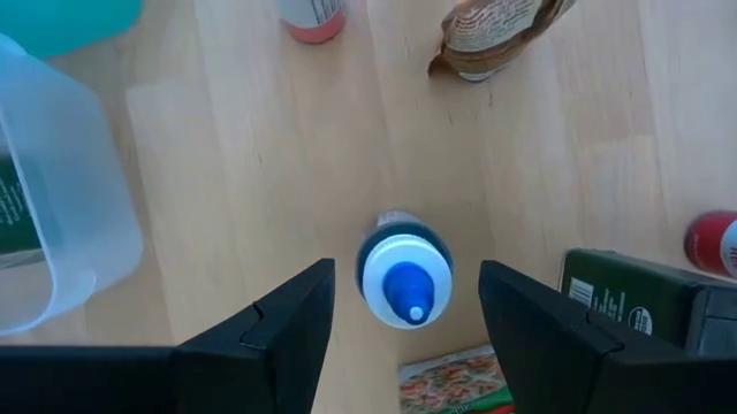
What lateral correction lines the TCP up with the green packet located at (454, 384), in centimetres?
right by 2.9 cm
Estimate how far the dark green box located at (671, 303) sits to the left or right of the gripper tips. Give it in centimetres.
right by 9.5 cm
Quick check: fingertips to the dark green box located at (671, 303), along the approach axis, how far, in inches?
0.6 in
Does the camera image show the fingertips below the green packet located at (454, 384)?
no
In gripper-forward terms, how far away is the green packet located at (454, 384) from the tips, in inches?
1.7 in
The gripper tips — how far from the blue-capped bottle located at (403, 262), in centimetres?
0.4 cm
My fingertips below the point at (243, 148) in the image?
yes
